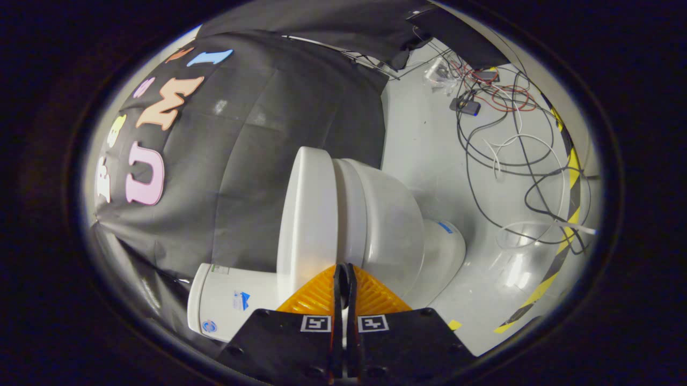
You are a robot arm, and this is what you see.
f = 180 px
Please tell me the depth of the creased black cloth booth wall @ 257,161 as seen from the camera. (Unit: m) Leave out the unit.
0.586
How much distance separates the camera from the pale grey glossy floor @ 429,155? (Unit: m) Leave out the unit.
0.563
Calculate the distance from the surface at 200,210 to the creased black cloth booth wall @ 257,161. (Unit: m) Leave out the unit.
0.336
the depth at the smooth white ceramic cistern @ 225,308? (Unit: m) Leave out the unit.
0.266
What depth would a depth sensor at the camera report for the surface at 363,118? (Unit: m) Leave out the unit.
0.754
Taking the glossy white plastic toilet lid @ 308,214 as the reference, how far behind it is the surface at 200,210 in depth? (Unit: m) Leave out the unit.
0.377
